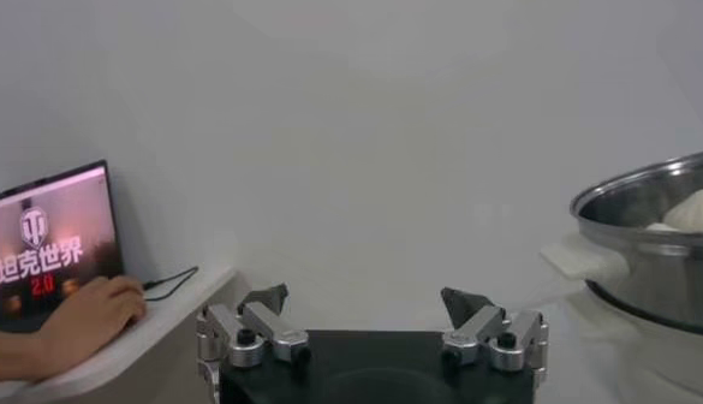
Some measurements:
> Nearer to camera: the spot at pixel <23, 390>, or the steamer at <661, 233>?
Out of the spot at pixel <23, 390> and the steamer at <661, 233>, closest to the camera is the steamer at <661, 233>.
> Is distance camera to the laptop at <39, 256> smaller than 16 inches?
No.
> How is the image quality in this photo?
The photo is fairly dim and a little soft, but the main objects can be made out.
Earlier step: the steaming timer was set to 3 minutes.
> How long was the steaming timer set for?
The steaming timer was set for 3 minutes.
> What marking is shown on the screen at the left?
The screen shows a shield-shaped logo above white Chinese characters and a red "2.0".
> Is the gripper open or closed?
It is open.
